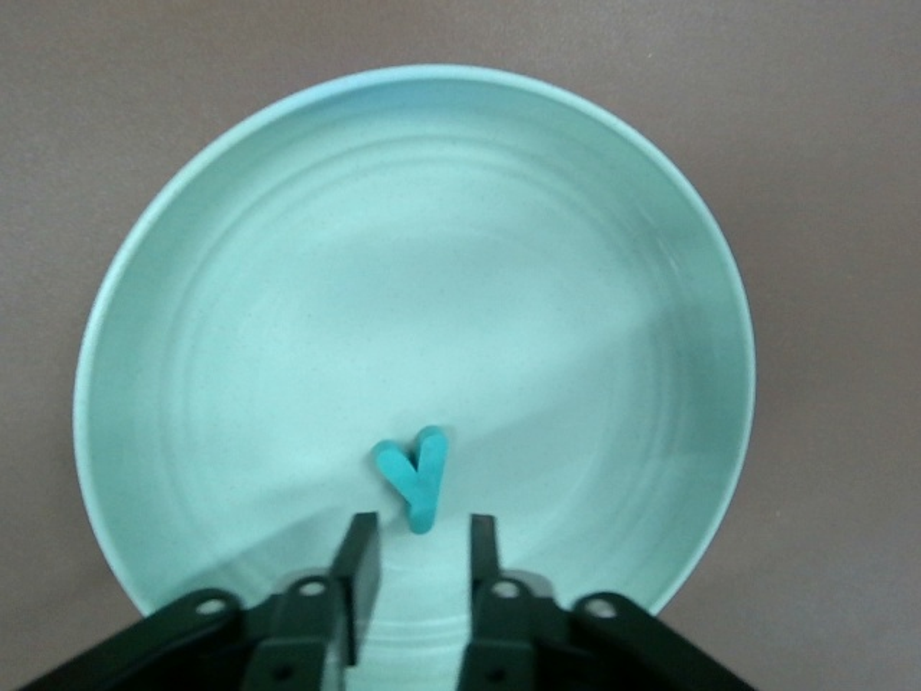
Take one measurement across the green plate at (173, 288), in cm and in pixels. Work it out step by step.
Actual span ≈ 19.4 cm
Edges: (114, 262), (731, 494)
Span in pixels = sqrt((731 - 114)^2 + (494 - 262)^2) = 659 px
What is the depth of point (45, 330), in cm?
15.5
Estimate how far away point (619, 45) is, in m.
0.177
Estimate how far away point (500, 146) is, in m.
0.163
